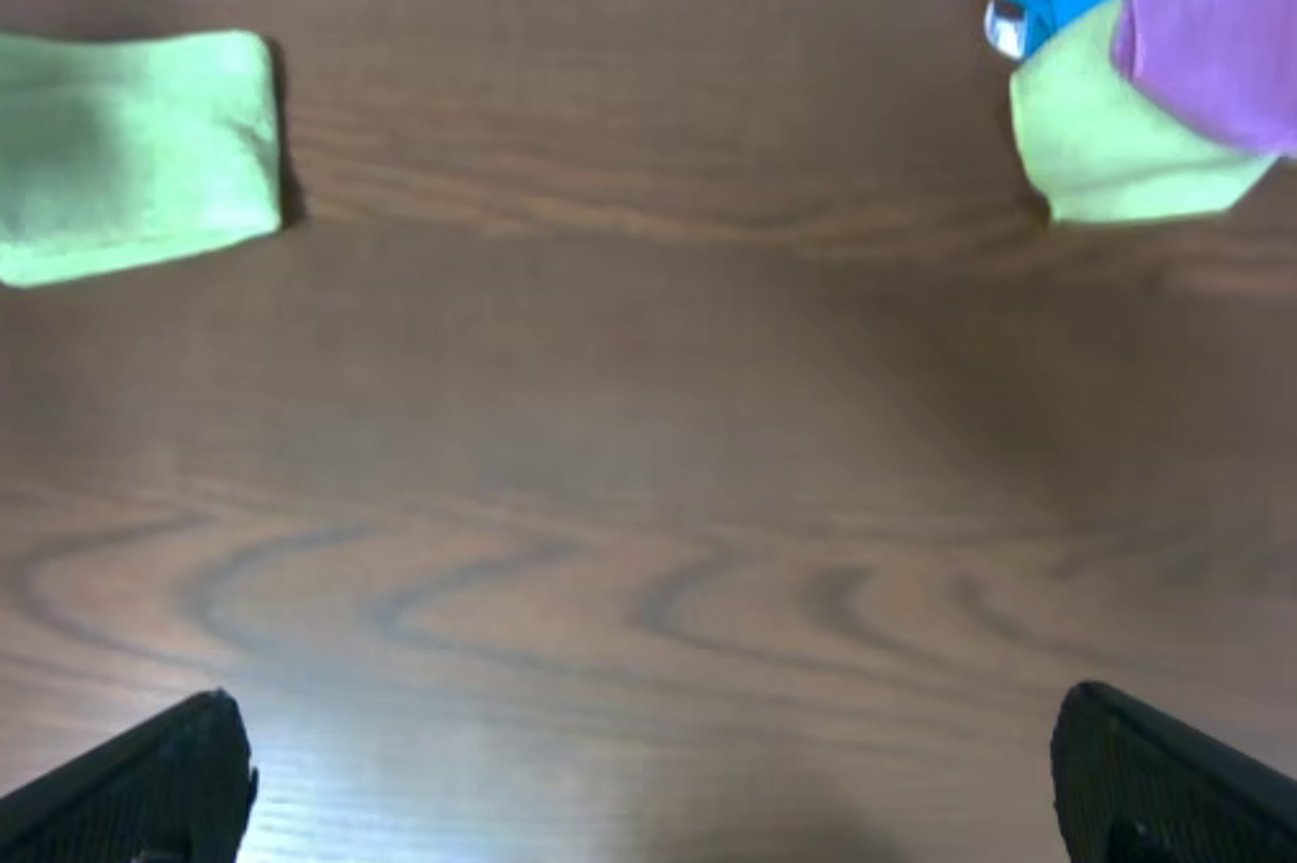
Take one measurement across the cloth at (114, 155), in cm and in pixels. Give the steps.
Real size ≈ 13.2 cm
Edges: (114, 44), (114, 270)
Size in pixels = 270 − 44 = 226 px
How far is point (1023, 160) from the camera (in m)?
0.502
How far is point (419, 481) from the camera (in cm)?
44.6
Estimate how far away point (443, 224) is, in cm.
48.2
